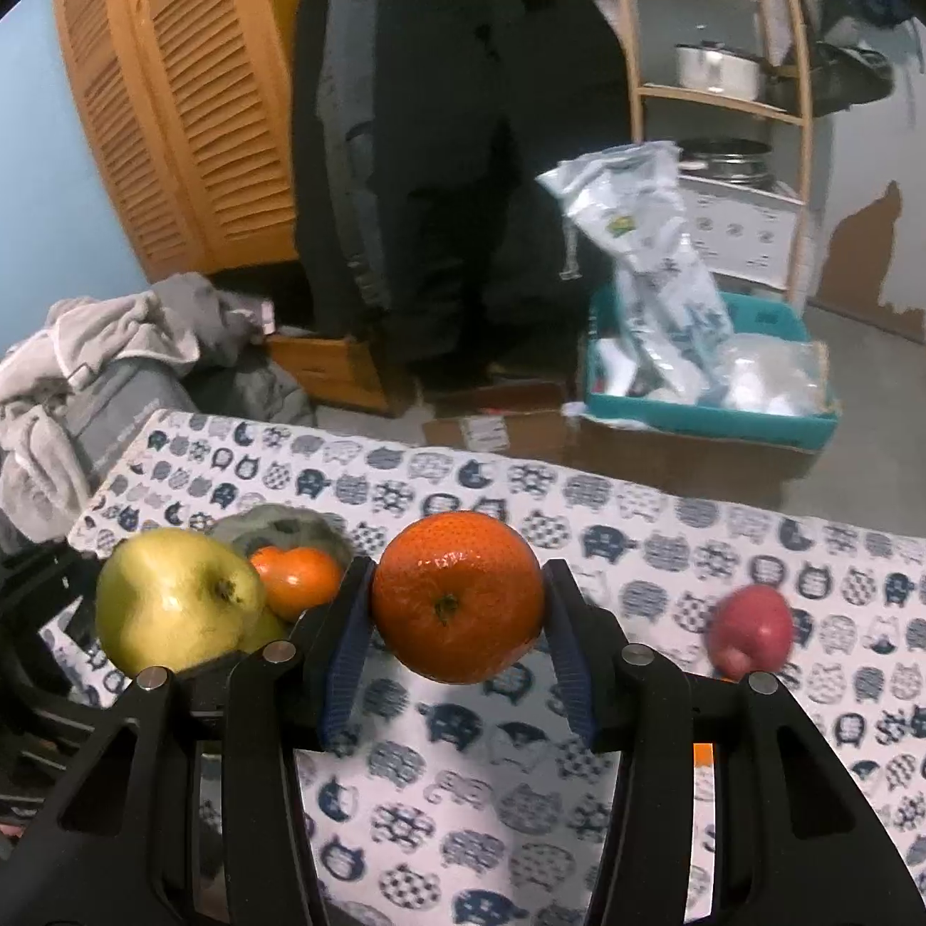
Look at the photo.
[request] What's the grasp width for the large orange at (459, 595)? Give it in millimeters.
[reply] It measures about 42 millimeters.
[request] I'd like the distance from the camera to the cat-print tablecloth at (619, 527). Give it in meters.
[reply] I'd estimate 0.352 meters.
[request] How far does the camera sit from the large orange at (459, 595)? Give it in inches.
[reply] 3.7 inches, roughly.
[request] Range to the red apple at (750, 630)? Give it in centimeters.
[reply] Roughly 23.3 centimeters from the viewpoint.
